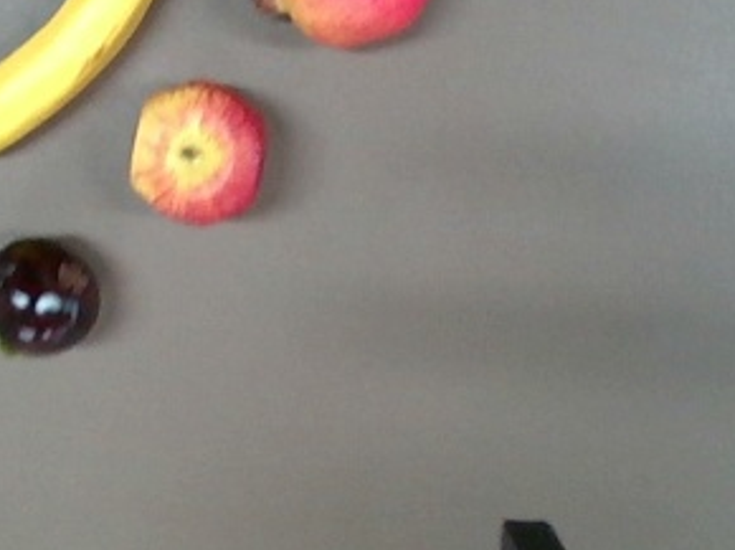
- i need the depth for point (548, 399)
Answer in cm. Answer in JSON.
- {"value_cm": 55.2}
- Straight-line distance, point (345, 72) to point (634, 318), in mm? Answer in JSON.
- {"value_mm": 204}
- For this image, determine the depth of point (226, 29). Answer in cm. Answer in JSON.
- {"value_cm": 50.2}
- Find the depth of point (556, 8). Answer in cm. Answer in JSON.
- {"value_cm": 51.1}
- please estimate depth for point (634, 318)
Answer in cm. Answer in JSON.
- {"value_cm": 54.6}
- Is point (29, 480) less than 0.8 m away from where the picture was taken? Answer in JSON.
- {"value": true}
